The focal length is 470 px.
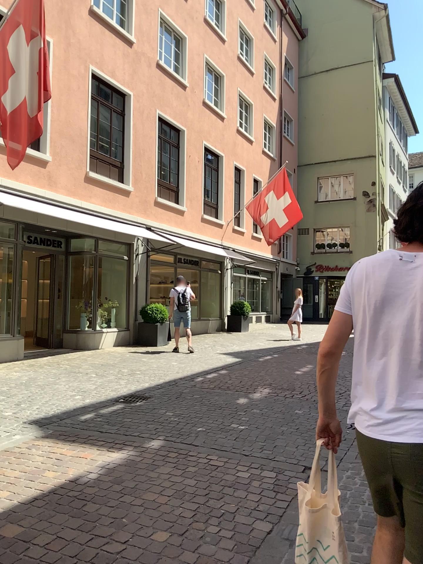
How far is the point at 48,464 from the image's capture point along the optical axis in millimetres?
3631

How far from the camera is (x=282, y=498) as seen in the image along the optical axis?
3242 millimetres

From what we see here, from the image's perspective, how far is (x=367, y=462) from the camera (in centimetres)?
145

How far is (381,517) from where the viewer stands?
155cm

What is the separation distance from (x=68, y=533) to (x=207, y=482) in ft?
3.57

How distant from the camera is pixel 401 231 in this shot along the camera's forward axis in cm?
153

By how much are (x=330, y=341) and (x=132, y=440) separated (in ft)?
10.5

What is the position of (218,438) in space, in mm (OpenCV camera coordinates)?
(54, 1484, 4414)

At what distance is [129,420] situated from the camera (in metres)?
4.92

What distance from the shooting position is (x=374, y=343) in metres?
1.46

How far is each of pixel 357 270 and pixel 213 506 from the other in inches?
85.9

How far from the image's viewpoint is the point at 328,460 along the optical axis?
1.73 meters

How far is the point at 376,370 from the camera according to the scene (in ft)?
4.75

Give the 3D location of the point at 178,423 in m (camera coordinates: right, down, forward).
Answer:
(-0.35, 1.47, 4.86)

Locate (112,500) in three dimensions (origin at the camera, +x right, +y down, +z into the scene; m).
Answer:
(-0.65, 1.44, 3.08)
